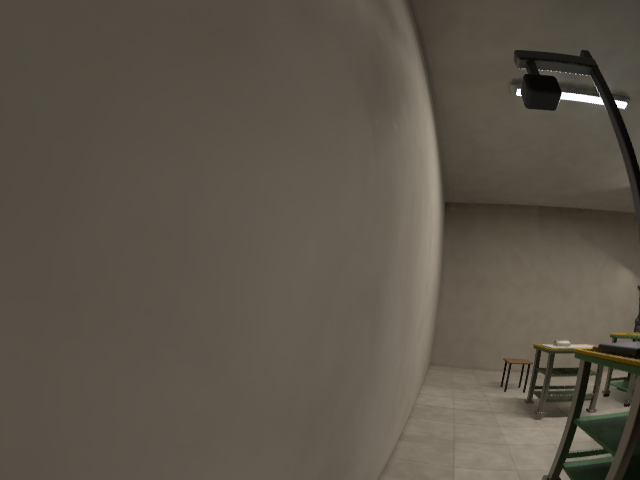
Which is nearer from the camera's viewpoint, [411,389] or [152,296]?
[152,296]

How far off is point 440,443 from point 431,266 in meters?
1.55

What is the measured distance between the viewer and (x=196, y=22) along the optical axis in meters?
0.17

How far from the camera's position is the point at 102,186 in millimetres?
131

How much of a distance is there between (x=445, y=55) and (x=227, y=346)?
3111mm

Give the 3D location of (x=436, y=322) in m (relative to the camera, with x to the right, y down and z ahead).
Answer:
(2.365, 1.675, 5.171)

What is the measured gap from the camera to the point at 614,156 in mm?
2441

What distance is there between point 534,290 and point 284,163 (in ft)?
19.96

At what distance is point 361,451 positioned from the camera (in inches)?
28.23

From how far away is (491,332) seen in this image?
4610 mm

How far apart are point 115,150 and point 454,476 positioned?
201.7 cm

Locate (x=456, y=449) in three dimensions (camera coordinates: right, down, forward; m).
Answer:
(1.006, 1.544, 1.478)

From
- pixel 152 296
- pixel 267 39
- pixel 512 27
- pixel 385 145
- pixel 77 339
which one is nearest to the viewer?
pixel 77 339

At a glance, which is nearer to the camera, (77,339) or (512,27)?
(77,339)

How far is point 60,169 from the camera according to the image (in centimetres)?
10.4

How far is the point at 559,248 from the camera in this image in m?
4.33

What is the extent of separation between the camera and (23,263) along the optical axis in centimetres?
8.7

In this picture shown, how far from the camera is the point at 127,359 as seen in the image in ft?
0.47

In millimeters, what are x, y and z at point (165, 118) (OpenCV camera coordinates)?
(-111, -87, 166)

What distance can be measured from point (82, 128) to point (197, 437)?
25.7cm

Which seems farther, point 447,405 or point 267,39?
point 447,405

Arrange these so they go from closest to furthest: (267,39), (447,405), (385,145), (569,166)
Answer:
(267,39) → (385,145) → (447,405) → (569,166)

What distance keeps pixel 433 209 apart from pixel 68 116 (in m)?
2.58
